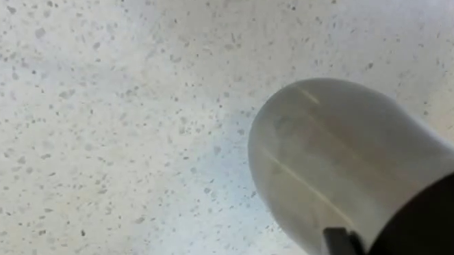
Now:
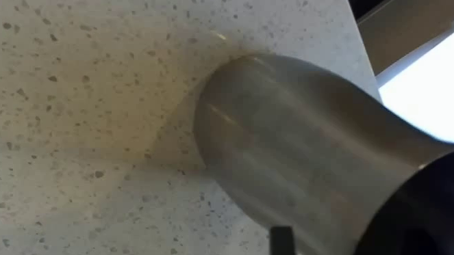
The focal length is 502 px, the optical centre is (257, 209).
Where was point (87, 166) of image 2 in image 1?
[362, 62]
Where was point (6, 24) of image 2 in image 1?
out of view
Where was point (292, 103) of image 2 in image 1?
moved
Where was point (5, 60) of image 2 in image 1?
out of view
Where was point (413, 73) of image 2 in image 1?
out of view
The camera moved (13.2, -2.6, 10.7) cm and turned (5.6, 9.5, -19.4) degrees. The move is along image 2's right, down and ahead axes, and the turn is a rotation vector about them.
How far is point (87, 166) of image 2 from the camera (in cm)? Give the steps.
In image 1: (362, 62)
Lens distortion: small
Without the rotation = (362, 62) rotated by (-5.6, -9.5, 19.4) degrees = (310, 144)
Shift in x = 310 - 87 = 223 px
Pixels from centre = 310 - 257 = 53 px
Depth = (focal length × move right - pixels from centre × move ahead) / shift = (502 × 13.2 - 53 × 10.7) / 223 = (6626.4 - 567.1) / 223 = 6059.3 / 223 = 27.2 cm
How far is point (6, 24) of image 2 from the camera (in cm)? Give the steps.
In image 1: out of view, so can't triangulate
Depth ≈ 22.7 cm
